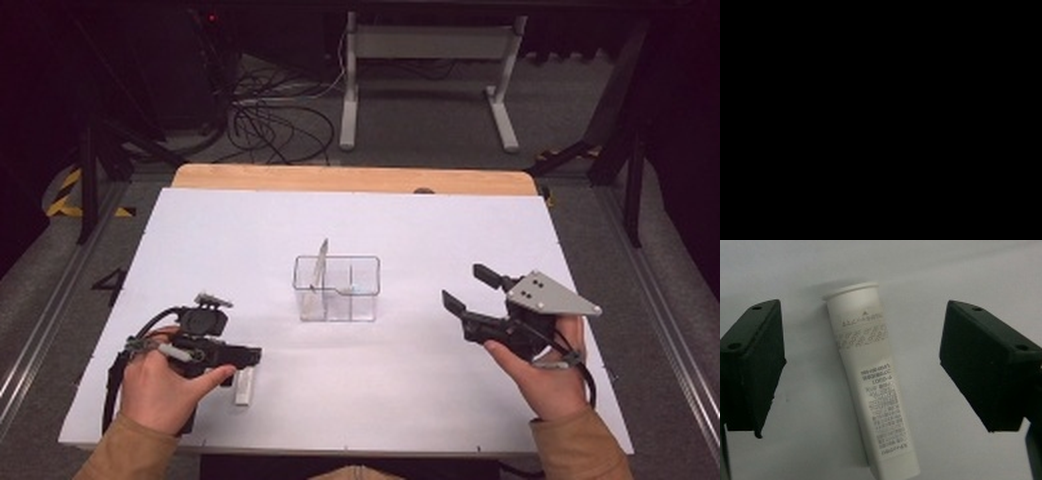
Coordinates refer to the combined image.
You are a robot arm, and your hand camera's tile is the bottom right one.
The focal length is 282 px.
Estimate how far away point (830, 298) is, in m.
0.124
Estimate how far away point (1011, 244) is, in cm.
16.3
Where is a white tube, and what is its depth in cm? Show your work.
Pixel: (869, 387)
Endpoints: (850, 390), (897, 378)
Size in the image = √((897 − 850)² + (390 − 378)²) = 49 px
True size ≈ 2.1 cm
Depth = focal length × true size ÷ size in the image = 282 × 2.1 ÷ 49 = 12.1 cm
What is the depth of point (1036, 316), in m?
0.163
